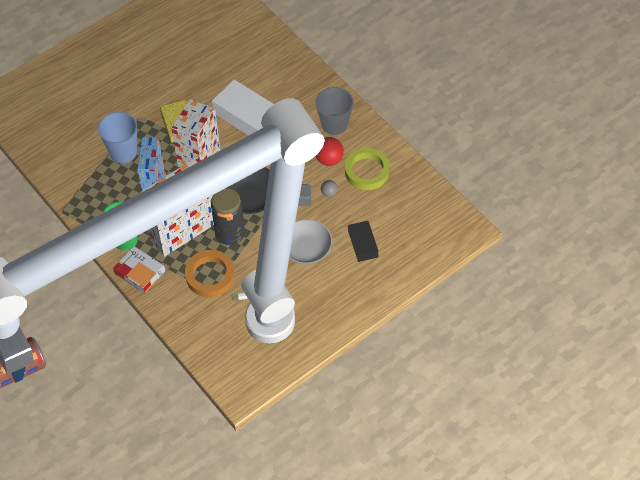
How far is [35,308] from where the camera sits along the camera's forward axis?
158.53 inches

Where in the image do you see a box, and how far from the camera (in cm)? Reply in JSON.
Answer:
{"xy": [195, 133], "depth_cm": 310.6}

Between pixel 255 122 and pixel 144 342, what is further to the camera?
pixel 144 342

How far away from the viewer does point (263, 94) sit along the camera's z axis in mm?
3371

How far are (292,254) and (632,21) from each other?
1.977 metres

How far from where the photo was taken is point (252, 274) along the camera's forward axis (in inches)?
114.69

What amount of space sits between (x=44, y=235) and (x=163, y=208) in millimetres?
1825

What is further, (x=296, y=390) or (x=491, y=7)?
(x=491, y=7)

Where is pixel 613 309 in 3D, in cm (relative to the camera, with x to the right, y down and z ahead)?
(85.3, 20.2, 399.7)

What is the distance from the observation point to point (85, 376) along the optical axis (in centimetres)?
390.7

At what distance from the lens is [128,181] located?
3.239m

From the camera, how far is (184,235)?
3.118 meters

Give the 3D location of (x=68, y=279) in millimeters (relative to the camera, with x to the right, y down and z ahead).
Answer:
(-745, 117, 4077)

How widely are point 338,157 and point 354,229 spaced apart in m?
0.194

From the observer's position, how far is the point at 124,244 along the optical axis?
3109 millimetres

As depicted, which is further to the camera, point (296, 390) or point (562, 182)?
point (562, 182)

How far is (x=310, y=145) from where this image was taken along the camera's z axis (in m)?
2.480

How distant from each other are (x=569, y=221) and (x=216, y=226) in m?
1.457
